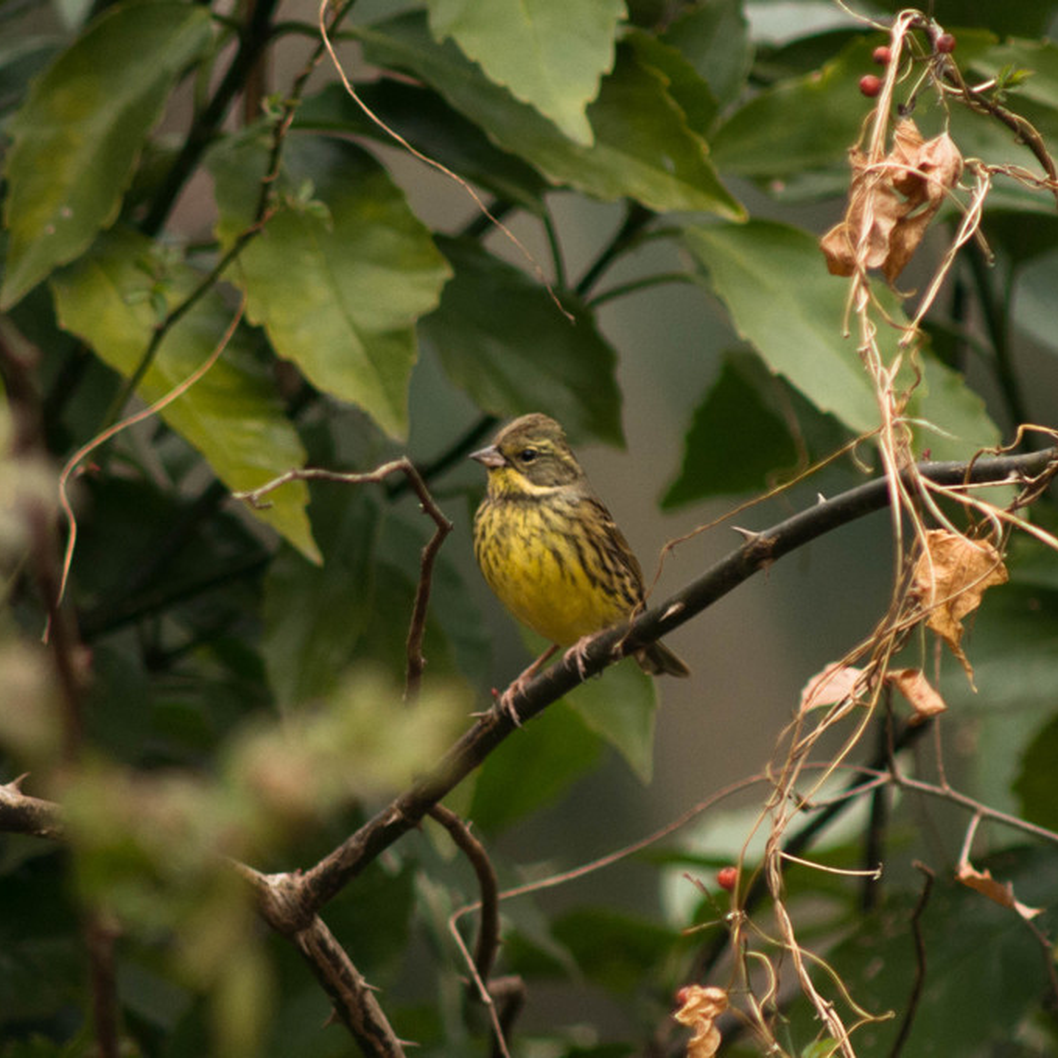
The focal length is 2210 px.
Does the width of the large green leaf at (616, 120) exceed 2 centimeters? yes
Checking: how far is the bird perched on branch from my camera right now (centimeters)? 94.4 centimeters
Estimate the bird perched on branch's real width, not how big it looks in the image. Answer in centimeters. 6.1 centimeters
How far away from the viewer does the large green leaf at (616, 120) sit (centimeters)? 81.1 centimeters
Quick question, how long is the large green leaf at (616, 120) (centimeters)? 15.4 centimeters
